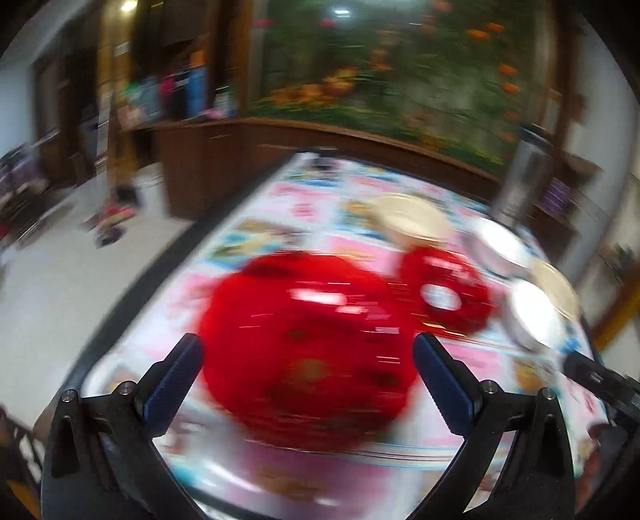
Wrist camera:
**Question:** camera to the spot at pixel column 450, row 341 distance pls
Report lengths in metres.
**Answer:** Around 0.253 metres.

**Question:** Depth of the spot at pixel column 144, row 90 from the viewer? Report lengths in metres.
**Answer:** Close to 1.059 metres.

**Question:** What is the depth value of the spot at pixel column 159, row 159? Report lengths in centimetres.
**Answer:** About 138.0 centimetres from the camera.

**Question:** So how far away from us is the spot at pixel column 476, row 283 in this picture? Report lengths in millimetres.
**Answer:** I'd estimate 305 millimetres.

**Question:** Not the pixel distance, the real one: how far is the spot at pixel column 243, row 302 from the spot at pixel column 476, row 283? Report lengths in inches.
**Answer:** 12.7 inches

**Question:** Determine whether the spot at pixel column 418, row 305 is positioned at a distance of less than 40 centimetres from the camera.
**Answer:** yes

